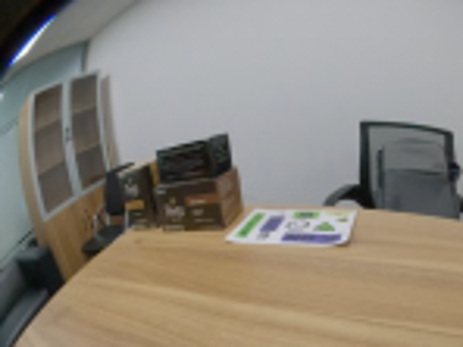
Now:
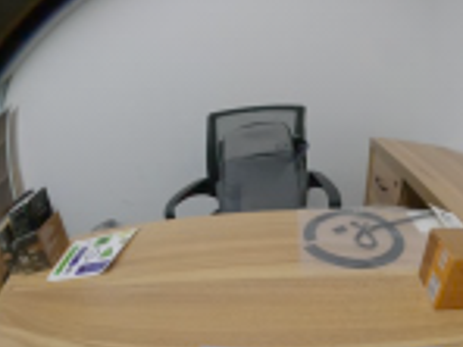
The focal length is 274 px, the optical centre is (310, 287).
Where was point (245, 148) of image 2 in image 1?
[405, 162]
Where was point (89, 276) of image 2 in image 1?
[311, 246]
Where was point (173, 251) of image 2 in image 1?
[422, 242]
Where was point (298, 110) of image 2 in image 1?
[447, 135]
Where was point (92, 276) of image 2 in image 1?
[317, 247]
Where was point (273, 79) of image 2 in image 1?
[412, 99]
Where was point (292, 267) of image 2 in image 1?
out of view
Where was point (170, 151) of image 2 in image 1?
[303, 153]
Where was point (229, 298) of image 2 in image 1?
out of view
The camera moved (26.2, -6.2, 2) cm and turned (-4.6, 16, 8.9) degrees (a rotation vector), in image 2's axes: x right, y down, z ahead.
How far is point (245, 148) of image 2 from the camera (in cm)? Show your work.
Match in image 1: (405, 162)
Lens distortion: too large to triangulate
Estimated depth ≈ 92.1 cm
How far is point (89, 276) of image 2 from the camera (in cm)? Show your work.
Match in image 1: (311, 246)
Lens distortion: too large to triangulate
Estimated depth ≈ 35.2 cm
